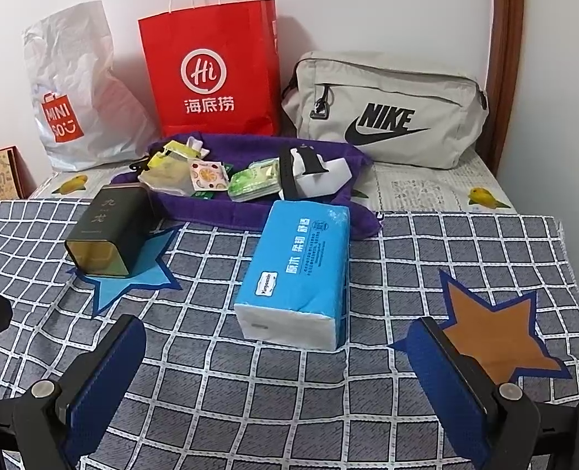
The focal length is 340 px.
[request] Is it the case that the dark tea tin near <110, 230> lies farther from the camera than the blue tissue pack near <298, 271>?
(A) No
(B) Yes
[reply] (B)
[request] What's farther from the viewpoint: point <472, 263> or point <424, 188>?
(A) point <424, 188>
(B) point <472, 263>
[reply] (A)
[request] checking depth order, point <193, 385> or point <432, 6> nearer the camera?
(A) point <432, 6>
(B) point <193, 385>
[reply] (B)
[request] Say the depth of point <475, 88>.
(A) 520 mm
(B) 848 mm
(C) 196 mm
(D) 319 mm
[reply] (A)
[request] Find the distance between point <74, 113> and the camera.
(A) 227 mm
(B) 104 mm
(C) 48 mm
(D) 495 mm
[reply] (D)
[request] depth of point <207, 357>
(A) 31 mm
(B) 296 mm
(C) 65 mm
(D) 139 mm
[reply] (B)
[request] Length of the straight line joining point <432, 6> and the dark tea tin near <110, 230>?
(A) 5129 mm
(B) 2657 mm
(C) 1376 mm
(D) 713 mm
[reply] (D)
